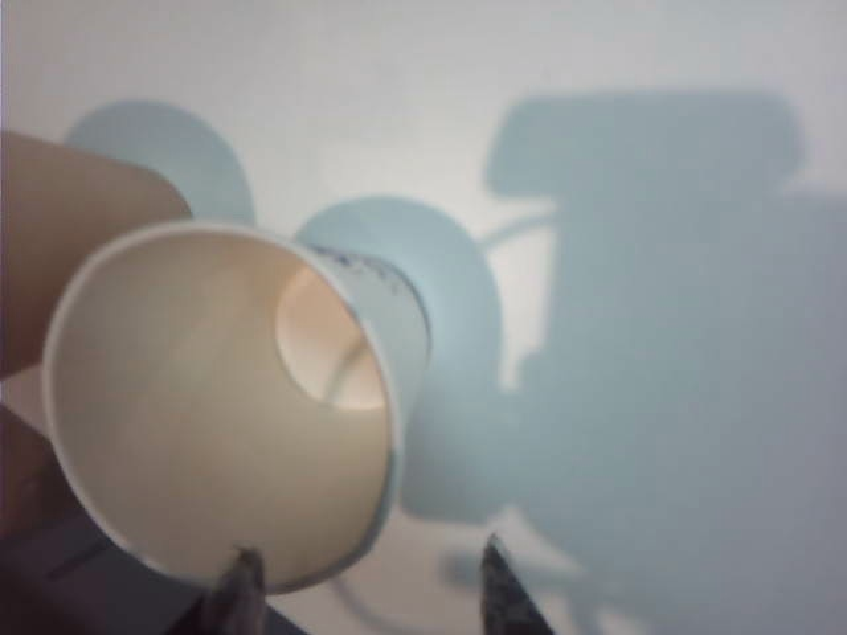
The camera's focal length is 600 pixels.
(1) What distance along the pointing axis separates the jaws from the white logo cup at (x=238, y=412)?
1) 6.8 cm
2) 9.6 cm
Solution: 1
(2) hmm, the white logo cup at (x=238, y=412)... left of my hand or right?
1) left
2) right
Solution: 1
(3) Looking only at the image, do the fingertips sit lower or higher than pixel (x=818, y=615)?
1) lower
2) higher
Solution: 2
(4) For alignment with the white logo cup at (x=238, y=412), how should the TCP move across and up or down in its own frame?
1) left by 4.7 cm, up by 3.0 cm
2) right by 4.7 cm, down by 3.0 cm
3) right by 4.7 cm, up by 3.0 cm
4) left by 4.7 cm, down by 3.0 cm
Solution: 4
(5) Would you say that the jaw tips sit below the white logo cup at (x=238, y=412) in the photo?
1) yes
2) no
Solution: 1
